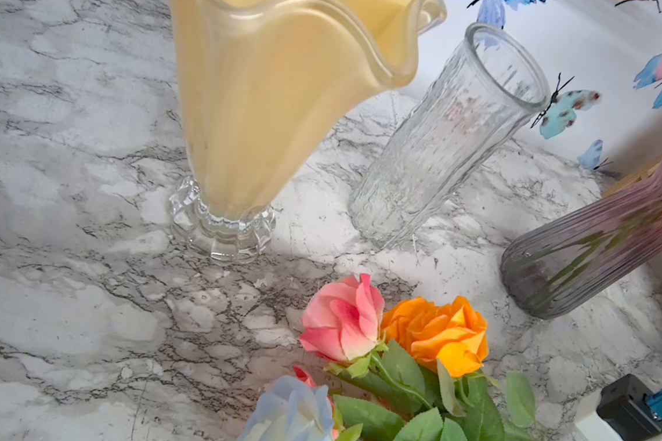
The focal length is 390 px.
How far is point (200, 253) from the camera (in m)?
0.32
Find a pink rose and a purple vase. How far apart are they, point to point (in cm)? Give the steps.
Pink rose: at (342, 318), depth ≈ 25.8 cm
Purple vase: at (566, 260), depth ≈ 40.8 cm
Gap across the image ≈ 23.7 cm
Depth gap = 40.8 - 25.8 = 15.0 cm
Distance = √(gap across the image² + depth gap²) = √(23.7² + 15.0²) = 28.0 cm
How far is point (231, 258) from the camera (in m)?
0.33
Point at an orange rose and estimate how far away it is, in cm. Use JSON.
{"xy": [442, 335], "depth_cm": 28.4}
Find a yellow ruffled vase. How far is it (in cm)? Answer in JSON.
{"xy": [303, 6], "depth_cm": 14.3}
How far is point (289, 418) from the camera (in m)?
0.19
